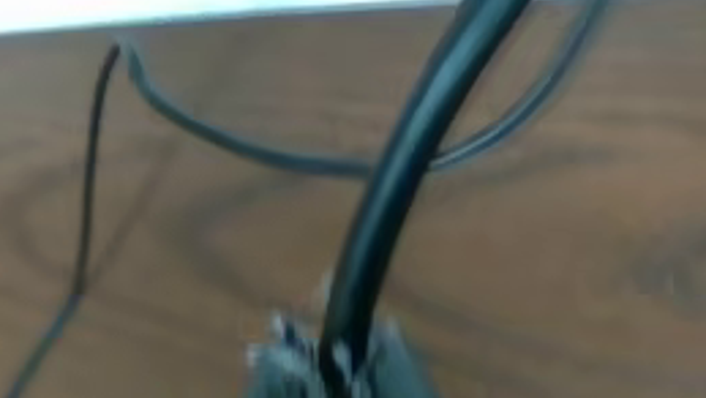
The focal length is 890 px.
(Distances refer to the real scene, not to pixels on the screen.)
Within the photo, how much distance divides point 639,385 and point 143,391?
0.202 meters

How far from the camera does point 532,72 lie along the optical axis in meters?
0.345

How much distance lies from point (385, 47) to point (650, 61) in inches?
4.29

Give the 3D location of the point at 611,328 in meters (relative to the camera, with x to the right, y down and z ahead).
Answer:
(0.087, 0.043, 0.311)

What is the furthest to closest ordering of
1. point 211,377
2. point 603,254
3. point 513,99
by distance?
point 211,377, point 513,99, point 603,254

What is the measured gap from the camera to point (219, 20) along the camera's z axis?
0.421 meters

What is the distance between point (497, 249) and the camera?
33.5 cm

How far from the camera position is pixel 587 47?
0.338m

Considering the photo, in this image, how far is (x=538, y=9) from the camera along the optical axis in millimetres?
350

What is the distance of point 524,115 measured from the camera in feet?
1.093

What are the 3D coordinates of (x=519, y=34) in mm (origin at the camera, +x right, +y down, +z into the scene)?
(66, -66, 351)

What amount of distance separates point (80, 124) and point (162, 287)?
0.344 feet

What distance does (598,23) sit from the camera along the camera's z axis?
1.107 ft

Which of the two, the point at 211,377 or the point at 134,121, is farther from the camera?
the point at 134,121

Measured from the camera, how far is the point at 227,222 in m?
0.389

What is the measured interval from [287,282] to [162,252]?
2.65 inches

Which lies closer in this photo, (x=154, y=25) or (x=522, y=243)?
(x=522, y=243)

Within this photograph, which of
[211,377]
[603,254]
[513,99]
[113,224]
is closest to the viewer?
[603,254]

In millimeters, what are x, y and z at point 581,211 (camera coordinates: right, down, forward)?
(82, 4, 324)

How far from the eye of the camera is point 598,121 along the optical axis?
0.329m

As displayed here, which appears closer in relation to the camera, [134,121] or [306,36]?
[306,36]

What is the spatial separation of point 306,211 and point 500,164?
0.084m

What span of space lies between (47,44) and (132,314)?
0.544ft
